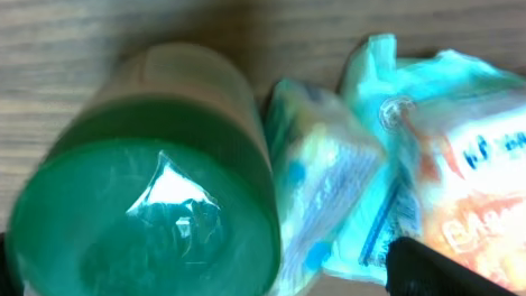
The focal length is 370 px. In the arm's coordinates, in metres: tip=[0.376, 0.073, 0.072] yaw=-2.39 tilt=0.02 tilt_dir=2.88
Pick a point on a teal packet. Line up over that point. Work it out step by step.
Teal packet: at (378, 201)
Where the gripper would land: (213, 254)
Offset right in the picture: about 0.068 m
Offset up in the picture: about -0.022 m (as if seen from straight overhead; perspective puts the point's pixel above the landing spot)
Picture right, in the arm's axes = (cos(yaw), sin(yaw)) = (cos(-2.39), sin(-2.39)) = (-0.731, -0.683)
Picture up, in the arm's axes = (-sin(yaw), cos(yaw)) = (0.683, -0.731)
Move = offset right * picture right + offset up * picture up = 0.068 * (-0.731, -0.683) + (-0.022) * (0.683, -0.731) = (-0.065, -0.030) m
Goal = tip + move = (0.376, 0.073) + (-0.065, -0.030) = (0.311, 0.043) m
Length of the move = sqrt((-0.065)^2 + (-0.030)^2) = 0.072 m
Lined up already (within 0.02 m)? 0.072 >= 0.02, so no
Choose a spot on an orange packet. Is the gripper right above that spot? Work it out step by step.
Orange packet: at (487, 200)
Where the gripper would land: (213, 254)
Offset right in the picture: about 0.086 m
Offset up in the picture: about 0.001 m
Picture right, in the arm's axes = (cos(yaw), sin(yaw)) = (cos(-2.39), sin(-2.39)) = (-0.731, -0.683)
Picture up, in the arm's axes = (-sin(yaw), cos(yaw)) = (0.683, -0.731)
Move = offset right * picture right + offset up * picture up = 0.086 * (-0.731, -0.683) + 0.001 * (0.683, -0.731) = (-0.062, -0.059) m
Goal = tip + move = (0.376, 0.073) + (-0.062, -0.059) = (0.314, 0.014) m
Length of the move = sqrt((-0.062)^2 + (-0.059)^2) = 0.086 m
Lined up (within 0.02 m)? 0.086 >= 0.02, so no
